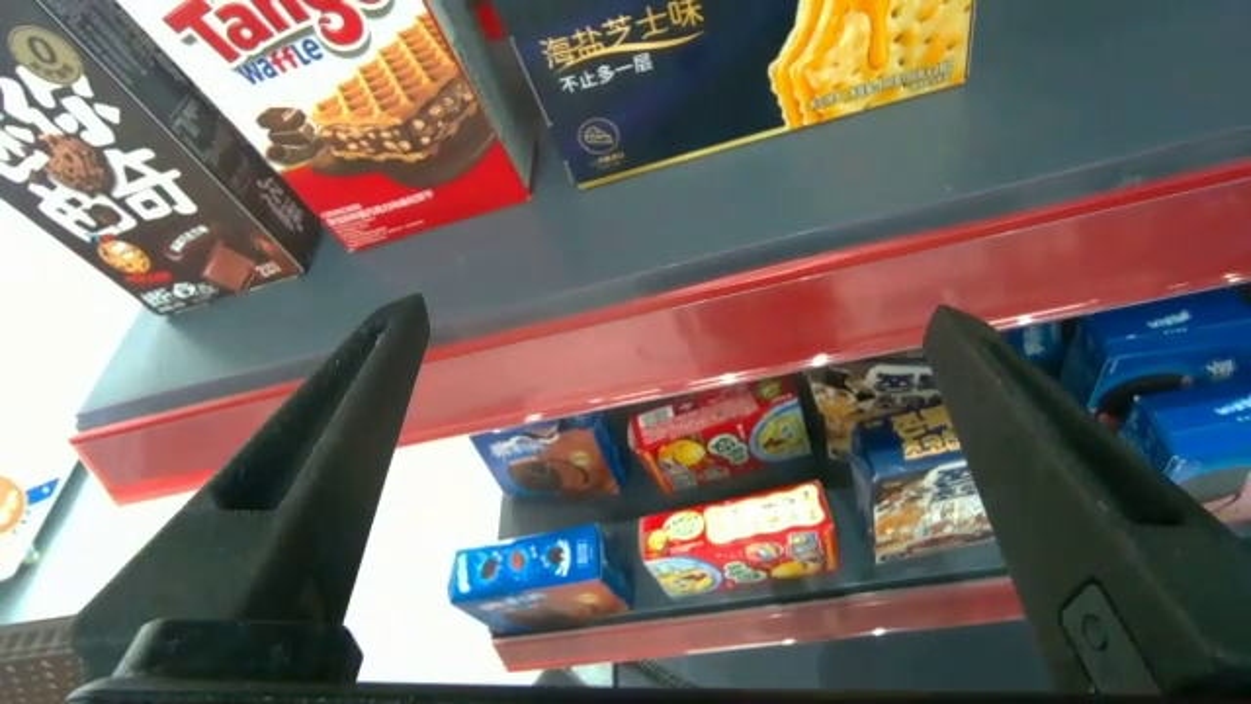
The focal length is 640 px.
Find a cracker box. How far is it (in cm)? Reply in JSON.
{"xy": [753, 538], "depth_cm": 48.0}
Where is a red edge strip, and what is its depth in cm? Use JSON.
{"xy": [1140, 243], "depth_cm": 19.8}
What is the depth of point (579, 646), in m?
0.56
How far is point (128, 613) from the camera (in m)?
0.07
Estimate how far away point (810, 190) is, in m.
0.23
